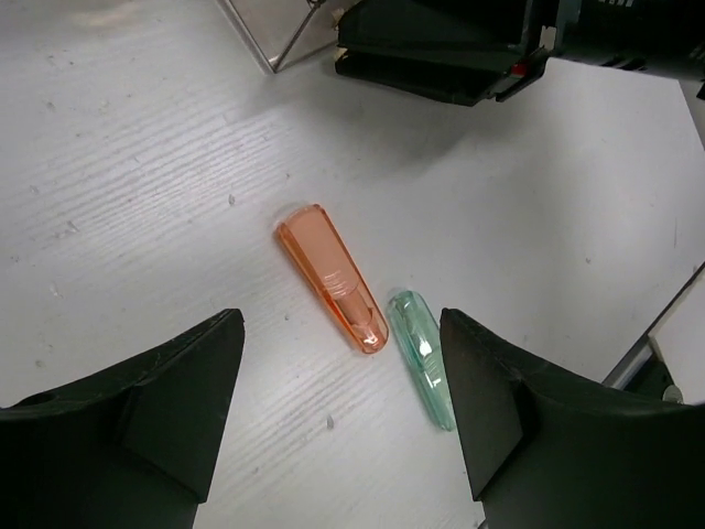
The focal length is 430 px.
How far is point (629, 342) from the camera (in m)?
0.345
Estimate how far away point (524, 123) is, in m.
0.310
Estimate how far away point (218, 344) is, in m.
0.125
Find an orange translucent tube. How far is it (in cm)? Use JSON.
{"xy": [310, 237], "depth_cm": 21.6}
